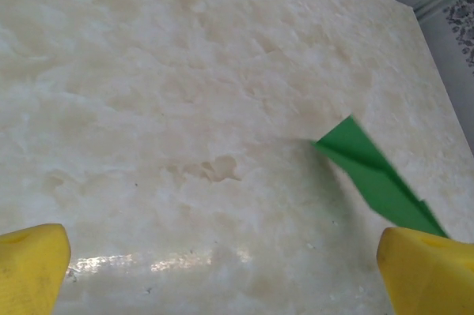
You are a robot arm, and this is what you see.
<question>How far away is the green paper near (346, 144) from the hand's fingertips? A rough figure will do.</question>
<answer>Close to 0.27 m.</answer>
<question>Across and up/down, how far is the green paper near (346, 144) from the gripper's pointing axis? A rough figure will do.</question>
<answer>You'd move 0.13 m to the right and 0.09 m down.</answer>
